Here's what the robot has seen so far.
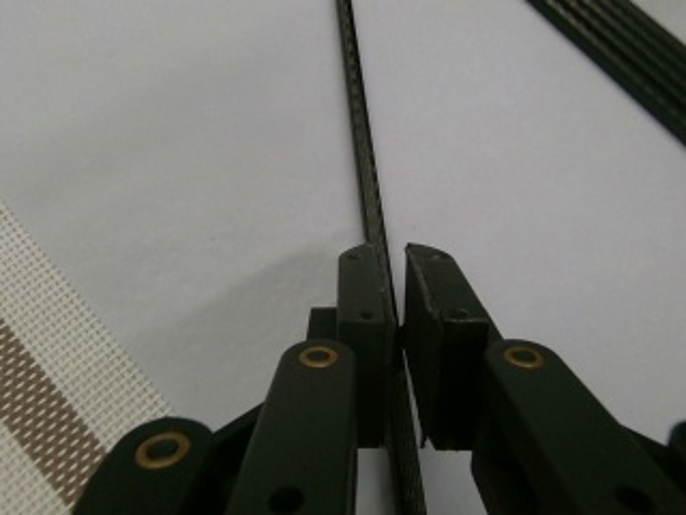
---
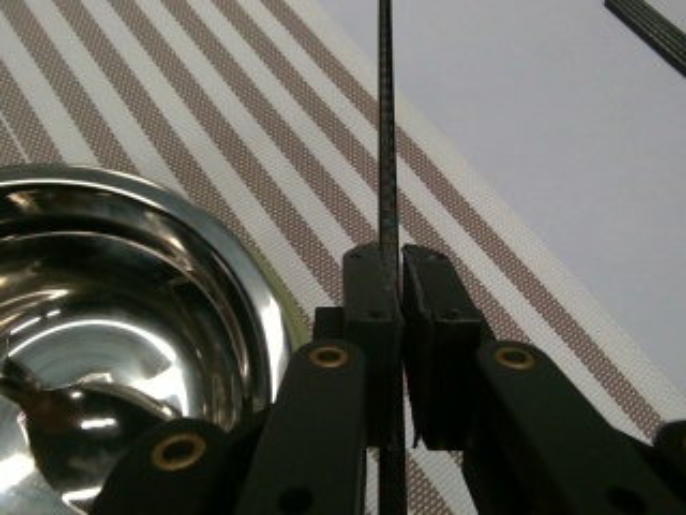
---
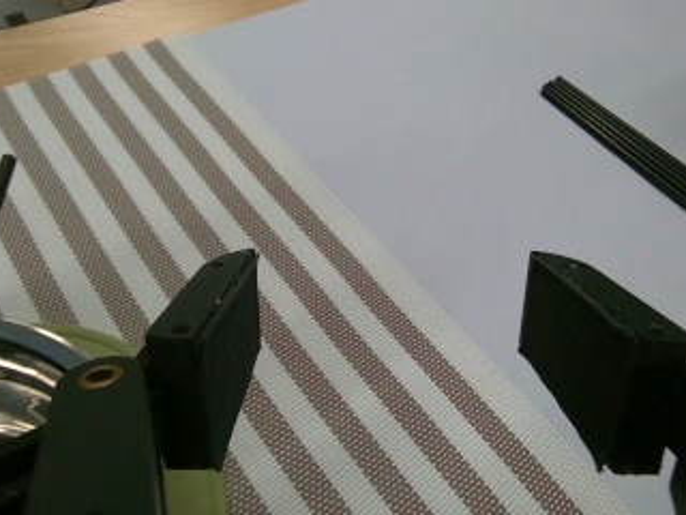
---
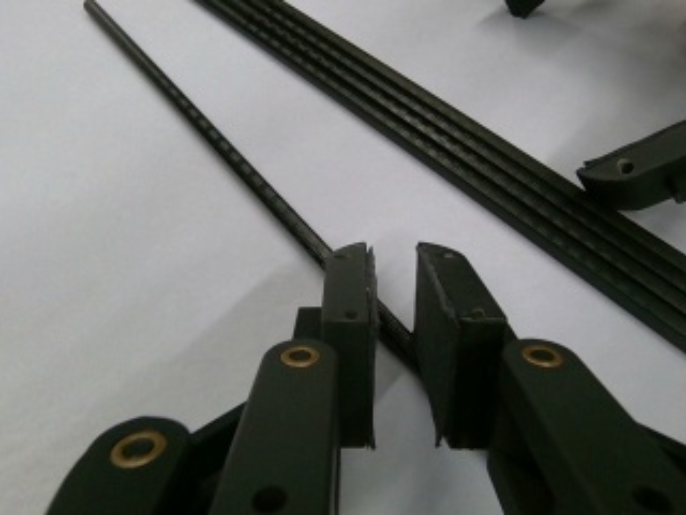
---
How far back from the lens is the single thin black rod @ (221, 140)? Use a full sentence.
Measured from the camera, the single thin black rod @ (221, 140) is 13.3 cm away.
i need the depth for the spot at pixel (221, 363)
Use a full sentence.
In camera coordinates, the spot at pixel (221, 363) has a depth of 10.7 cm.
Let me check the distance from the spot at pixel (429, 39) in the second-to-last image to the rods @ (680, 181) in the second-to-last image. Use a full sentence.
The 3D distance between the spot at pixel (429, 39) in the second-to-last image and the rods @ (680, 181) in the second-to-last image comes to 18.0 cm.
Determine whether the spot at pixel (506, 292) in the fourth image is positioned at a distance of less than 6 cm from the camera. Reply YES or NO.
NO.
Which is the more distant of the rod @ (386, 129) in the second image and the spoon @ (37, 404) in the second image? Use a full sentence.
Between the rod @ (386, 129) in the second image and the spoon @ (37, 404) in the second image, the object deeper in the scene is the spoon.
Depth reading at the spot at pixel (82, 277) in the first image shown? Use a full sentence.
The z-distance from the camera to the spot at pixel (82, 277) in the first image shown is 10.9 cm.
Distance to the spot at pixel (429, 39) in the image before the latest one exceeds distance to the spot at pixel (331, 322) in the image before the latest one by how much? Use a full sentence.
Subtracting the depth of the spot at pixel (331, 322) in the image before the latest one from that of the spot at pixel (429, 39) in the image before the latest one gives 11.5 cm.
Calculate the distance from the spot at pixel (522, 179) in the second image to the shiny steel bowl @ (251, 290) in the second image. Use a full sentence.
The straight-line distance between the spot at pixel (522, 179) in the second image and the shiny steel bowl @ (251, 290) in the second image is 15.3 cm.
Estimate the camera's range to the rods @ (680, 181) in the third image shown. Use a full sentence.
The rods @ (680, 181) in the third image shown is at a depth of 26.4 cm.
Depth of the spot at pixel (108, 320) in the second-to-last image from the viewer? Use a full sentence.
The depth at the spot at pixel (108, 320) in the second-to-last image is 19.4 cm.
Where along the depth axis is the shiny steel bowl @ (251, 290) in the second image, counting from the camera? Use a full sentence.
From where the picture was taken, the shiny steel bowl @ (251, 290) in the second image is about 12.9 cm away.
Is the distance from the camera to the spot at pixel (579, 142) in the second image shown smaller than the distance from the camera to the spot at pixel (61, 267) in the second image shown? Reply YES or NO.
NO.
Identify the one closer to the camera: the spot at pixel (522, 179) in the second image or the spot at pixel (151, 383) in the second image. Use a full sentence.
Between the spot at pixel (522, 179) in the second image and the spot at pixel (151, 383) in the second image, the one more in the foreground is the spot at pixel (151, 383) in the second image.
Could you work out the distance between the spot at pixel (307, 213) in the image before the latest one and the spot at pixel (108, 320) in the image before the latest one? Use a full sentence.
Going straight from the spot at pixel (307, 213) in the image before the latest one to the spot at pixel (108, 320) in the image before the latest one covers 10.1 cm.
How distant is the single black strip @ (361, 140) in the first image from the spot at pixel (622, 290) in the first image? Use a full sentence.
The single black strip @ (361, 140) in the first image lies at a distance from the spot at pixel (622, 290) in the first image of about 8.2 cm.
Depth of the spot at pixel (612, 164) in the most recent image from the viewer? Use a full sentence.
The spot at pixel (612, 164) in the most recent image has a depth from the camera of 11.5 cm.
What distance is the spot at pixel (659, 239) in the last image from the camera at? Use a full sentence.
Looking through the camera, the spot at pixel (659, 239) in the last image is about 12.5 cm away.
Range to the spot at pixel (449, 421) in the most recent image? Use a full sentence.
The distance between the lens and the spot at pixel (449, 421) in the most recent image is 7.1 cm.
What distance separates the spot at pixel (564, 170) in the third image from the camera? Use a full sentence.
The distance between the lens and the spot at pixel (564, 170) in the third image is 26.4 cm.
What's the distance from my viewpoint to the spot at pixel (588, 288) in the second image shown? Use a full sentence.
The spot at pixel (588, 288) in the second image shown appears at a camera distance of 20.2 cm.
